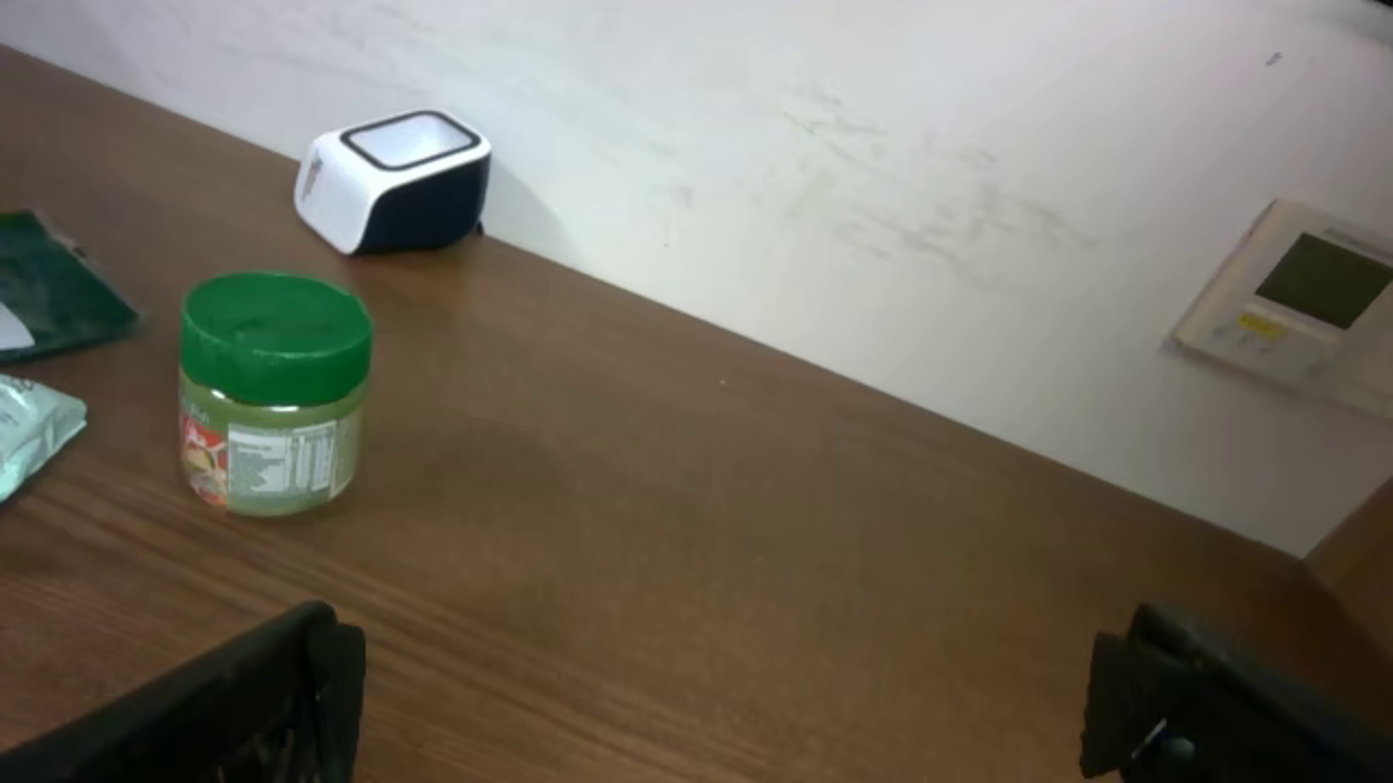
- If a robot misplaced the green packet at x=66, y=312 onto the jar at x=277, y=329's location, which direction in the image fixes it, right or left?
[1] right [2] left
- 2
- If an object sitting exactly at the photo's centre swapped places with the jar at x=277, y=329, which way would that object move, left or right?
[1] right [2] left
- 2
